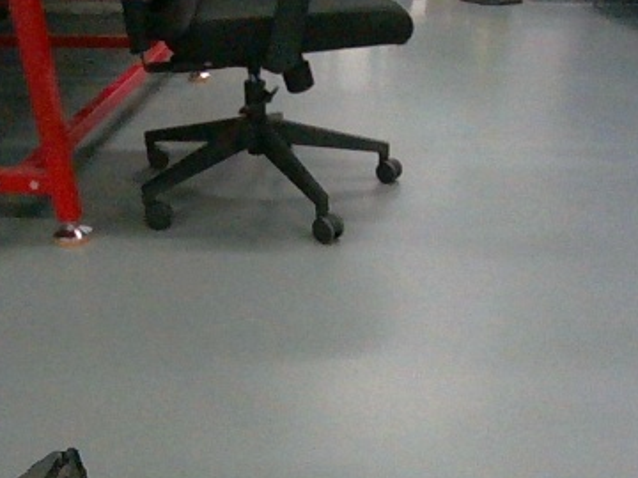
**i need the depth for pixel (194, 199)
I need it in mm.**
1674 mm

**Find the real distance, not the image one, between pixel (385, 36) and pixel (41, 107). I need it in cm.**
67.5 cm

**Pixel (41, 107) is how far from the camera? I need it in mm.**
1345 mm

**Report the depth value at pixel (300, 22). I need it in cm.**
134.1 cm

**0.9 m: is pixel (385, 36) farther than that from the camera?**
Yep

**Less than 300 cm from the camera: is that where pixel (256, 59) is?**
Yep

